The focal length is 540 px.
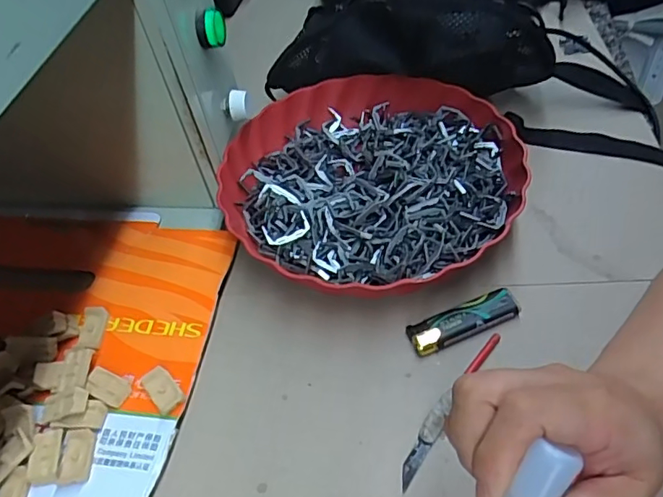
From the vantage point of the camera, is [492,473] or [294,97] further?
[294,97]

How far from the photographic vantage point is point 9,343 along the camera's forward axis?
1.228 ft

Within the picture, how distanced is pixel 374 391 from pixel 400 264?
0.090 metres

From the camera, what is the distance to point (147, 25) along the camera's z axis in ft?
1.117

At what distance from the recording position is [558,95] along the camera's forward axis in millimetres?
519

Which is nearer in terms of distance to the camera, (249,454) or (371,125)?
(249,454)

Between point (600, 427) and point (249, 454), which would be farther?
point (249, 454)

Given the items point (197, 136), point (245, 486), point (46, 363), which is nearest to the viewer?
point (245, 486)

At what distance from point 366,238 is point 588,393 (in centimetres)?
22.4

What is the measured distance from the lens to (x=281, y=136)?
0.507 m

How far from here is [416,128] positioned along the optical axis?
473mm

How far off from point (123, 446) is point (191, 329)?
0.281 ft

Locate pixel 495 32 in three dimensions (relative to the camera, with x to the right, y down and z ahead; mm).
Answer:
(144, -189, 469)

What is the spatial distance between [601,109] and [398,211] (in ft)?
0.829

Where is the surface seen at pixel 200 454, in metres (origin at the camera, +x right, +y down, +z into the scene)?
(-0.081, 0.127, 0.341)

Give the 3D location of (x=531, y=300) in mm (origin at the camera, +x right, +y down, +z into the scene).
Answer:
(149, 38, 396)

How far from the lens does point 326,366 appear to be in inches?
14.71

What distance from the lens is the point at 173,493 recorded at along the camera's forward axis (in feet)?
1.067

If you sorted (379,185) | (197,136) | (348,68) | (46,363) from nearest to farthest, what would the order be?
(46,363)
(197,136)
(379,185)
(348,68)

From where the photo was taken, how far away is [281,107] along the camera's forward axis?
50.5 centimetres

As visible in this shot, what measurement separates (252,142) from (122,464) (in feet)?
0.908

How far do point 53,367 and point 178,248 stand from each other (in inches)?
4.78

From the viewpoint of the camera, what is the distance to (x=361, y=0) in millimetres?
491
